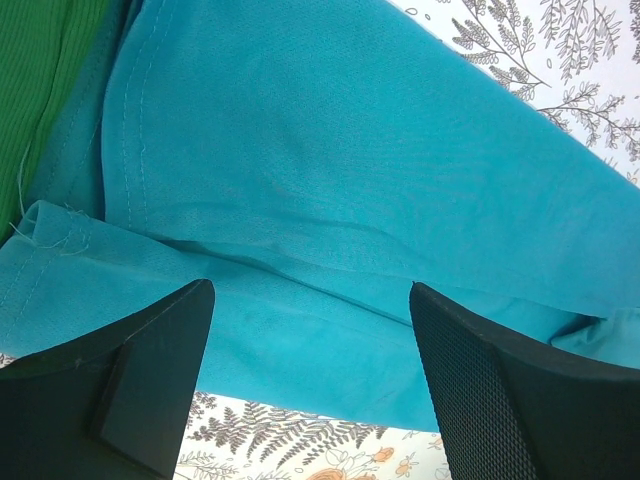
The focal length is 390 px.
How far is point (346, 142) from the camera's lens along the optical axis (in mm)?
192

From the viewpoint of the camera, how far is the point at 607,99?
0.24 meters

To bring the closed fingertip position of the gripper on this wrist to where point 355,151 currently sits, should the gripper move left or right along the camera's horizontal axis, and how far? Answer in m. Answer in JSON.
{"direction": "right", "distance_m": 0.023}

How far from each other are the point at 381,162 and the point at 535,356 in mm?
142

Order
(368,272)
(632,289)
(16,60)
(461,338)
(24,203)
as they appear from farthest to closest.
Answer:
1. (632,289)
2. (368,272)
3. (24,203)
4. (16,60)
5. (461,338)

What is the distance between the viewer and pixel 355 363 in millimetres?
262

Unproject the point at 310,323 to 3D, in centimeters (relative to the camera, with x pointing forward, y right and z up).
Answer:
(23.6, -0.1, -4.8)

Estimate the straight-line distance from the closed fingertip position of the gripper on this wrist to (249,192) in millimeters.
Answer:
62

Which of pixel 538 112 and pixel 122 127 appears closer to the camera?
pixel 122 127

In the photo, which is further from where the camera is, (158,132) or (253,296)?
(253,296)

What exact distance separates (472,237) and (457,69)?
10.2cm

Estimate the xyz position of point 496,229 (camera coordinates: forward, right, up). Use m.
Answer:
(0.250, 0.118, 0.009)

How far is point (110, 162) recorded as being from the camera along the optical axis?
151 mm

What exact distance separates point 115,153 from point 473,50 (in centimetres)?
17.5

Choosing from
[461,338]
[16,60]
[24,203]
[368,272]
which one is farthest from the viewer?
[368,272]

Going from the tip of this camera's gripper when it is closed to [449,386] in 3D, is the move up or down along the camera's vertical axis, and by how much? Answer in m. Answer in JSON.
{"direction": "down", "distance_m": 0.021}

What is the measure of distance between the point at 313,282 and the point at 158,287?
0.09m

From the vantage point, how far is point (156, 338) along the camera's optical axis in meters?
0.10

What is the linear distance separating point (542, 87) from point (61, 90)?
9.20 inches

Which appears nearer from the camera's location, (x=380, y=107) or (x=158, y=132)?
(x=158, y=132)

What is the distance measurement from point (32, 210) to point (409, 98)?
0.553 ft

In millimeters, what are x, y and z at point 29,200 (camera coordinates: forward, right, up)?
(149, -109, 17)

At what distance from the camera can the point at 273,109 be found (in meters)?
0.17

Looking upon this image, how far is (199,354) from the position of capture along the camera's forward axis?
13.5 cm

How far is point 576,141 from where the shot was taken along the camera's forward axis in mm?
241

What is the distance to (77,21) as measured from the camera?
119mm

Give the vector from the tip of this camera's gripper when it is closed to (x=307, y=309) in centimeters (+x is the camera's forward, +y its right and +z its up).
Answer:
(8.2, -0.1, -2.1)
